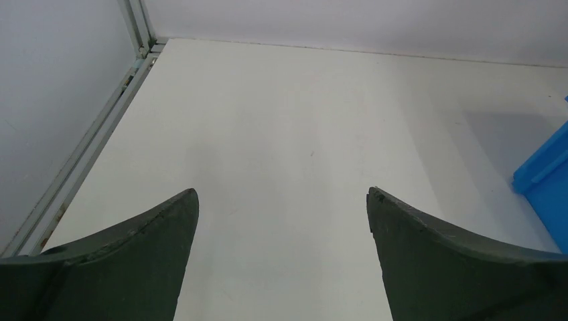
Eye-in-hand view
Judge whether point (538, 277) lies more than 1.4 inches away from the camera. Yes
Judge whether point (362, 231) lies more than 20 inches away from the camera. No
Judge whether point (314, 162) lies more than 6 inches away from the camera. Yes
